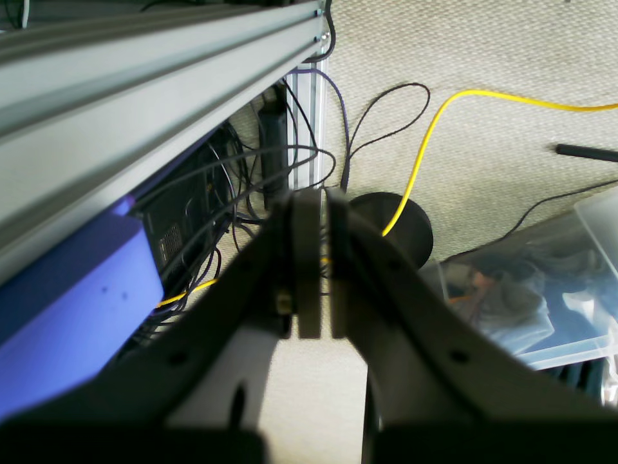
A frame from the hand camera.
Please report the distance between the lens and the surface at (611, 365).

The surface at (611, 365) sits about 55.3 cm away.

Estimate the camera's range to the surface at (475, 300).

About 61.8 cm.

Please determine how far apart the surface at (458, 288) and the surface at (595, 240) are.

23.2 cm or so.

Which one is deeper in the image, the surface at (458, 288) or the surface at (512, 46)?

The surface at (458, 288) sits farther back.

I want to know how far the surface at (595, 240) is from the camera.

The depth is 55.7 cm.

